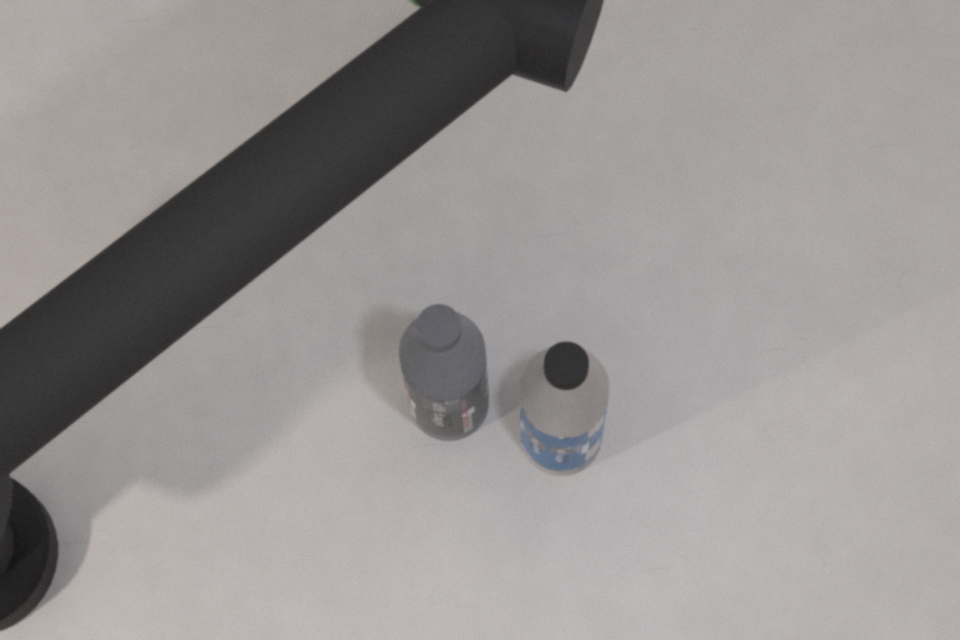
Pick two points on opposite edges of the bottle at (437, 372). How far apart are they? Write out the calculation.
True size ≈ 5.7 cm
Edges: (403, 375), (486, 369)
Apparent size = sqrt((486 - 403)^2 + (375 - 369)^2) = 83 px
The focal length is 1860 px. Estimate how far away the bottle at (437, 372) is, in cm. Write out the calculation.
Depth = focal length * true size / apparent size = 1860 * 5.7 / 83 = 127.7 cm
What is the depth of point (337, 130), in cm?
114.3
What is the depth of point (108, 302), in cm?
109.0
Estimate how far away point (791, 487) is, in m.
1.391
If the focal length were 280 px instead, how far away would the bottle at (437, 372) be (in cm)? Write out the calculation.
Depth = focal length * true size / apparent size = 280 * 5.7 / 83 = 19.2 cm
